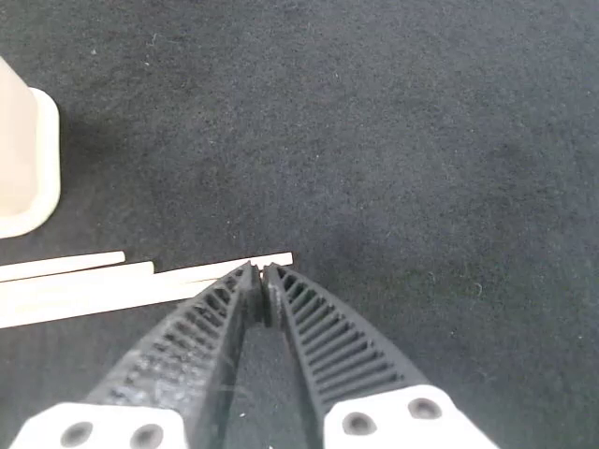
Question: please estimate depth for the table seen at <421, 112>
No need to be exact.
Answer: 193 millimeters.

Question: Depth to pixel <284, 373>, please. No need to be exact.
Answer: 158 millimeters.

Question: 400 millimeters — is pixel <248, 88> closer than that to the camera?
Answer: Yes.

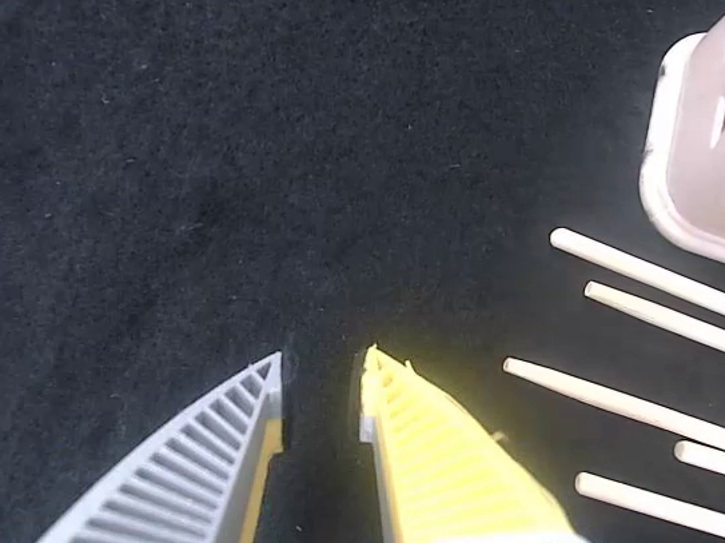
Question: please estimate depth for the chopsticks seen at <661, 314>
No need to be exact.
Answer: 169 millimeters.

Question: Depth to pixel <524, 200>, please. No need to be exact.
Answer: 173 millimeters.

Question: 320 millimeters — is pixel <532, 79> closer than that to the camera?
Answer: Yes.

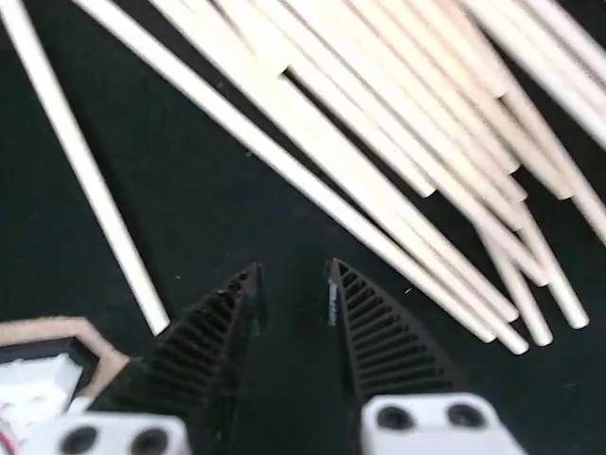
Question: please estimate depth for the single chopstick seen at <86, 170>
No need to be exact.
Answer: 138 millimeters.

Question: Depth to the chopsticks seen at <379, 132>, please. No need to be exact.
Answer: 144 millimeters.

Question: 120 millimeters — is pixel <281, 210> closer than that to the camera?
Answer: No.

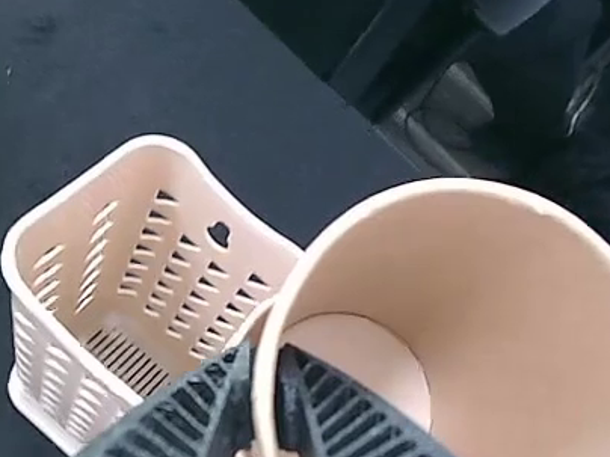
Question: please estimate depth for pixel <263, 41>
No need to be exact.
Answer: 454 millimeters.

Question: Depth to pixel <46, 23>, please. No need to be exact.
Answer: 402 millimeters.

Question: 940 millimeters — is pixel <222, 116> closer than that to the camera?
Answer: Yes.

